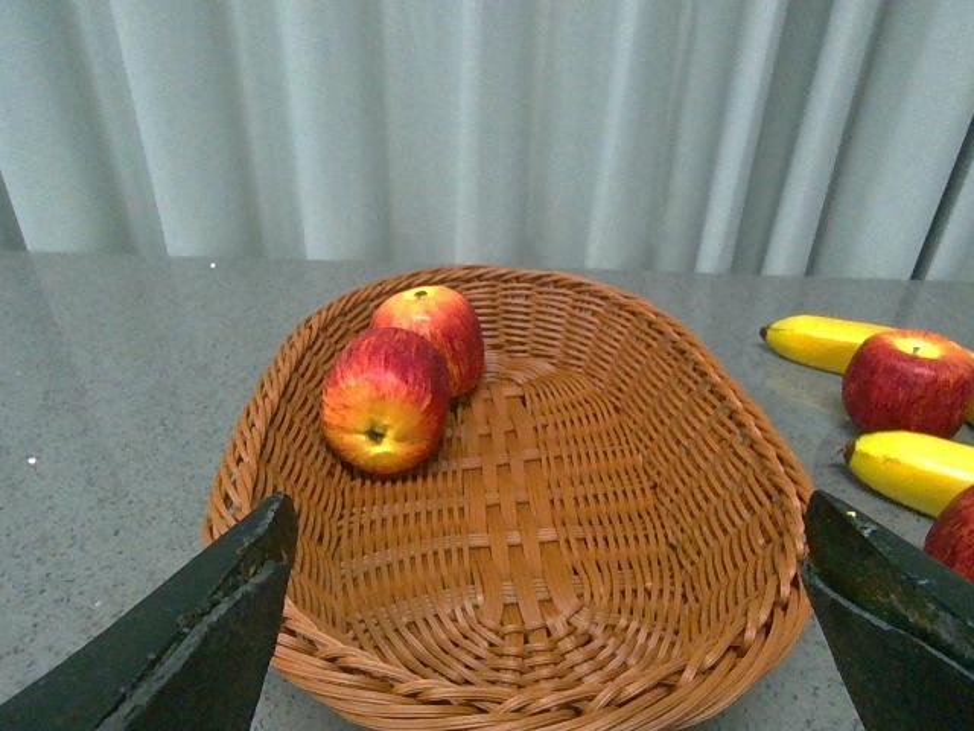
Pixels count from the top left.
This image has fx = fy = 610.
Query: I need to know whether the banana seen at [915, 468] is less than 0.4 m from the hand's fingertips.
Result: Yep.
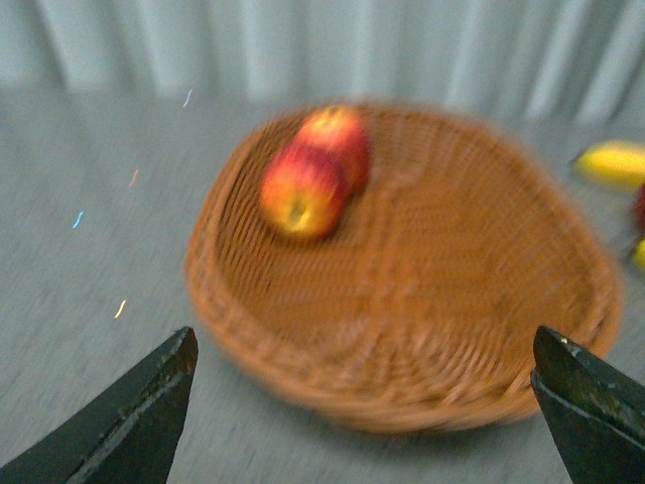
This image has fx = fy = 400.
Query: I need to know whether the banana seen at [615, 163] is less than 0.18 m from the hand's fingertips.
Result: Nope.
